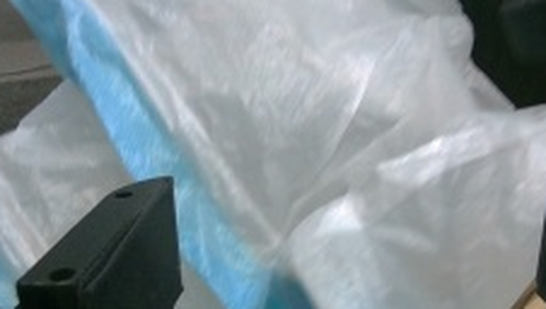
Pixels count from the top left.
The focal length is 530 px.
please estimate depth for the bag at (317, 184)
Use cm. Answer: 17.2
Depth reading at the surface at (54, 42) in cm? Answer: 19.4
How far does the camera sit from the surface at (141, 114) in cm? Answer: 17.8
